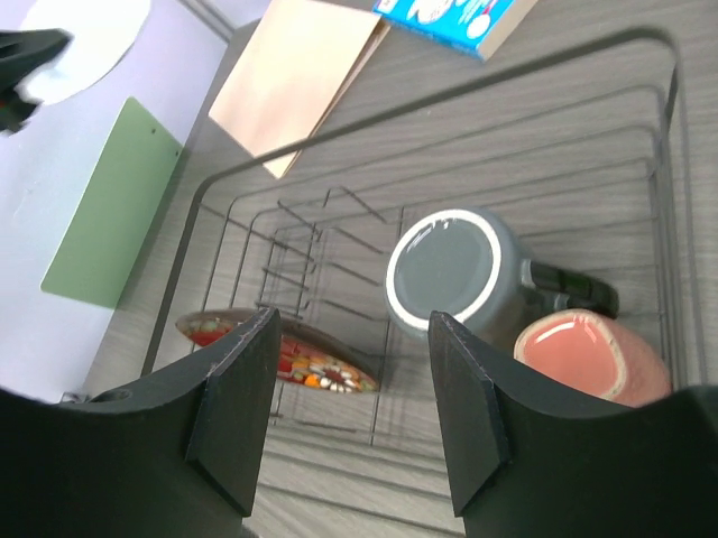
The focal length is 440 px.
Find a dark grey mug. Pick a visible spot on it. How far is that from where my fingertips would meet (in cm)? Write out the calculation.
Where the fingertips would meet: at (352, 321), depth ≈ 14.9 cm
Dark grey mug: at (460, 263), depth ≈ 23.7 cm
Ahead = object depth - fingertip depth = 23.7 - 14.9 = 8.8 cm
Right of the fingertips ≈ 5.7 cm
Down from the fingertips ≈ -2.0 cm
Distance = sqrt(ahead^2 + right^2 + down^2) = sqrt(8.8^2 + 5.7^2 + (-2.0)^2) = 10.7 cm
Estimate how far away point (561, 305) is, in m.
0.23
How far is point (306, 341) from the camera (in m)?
0.29
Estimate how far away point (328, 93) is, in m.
0.55
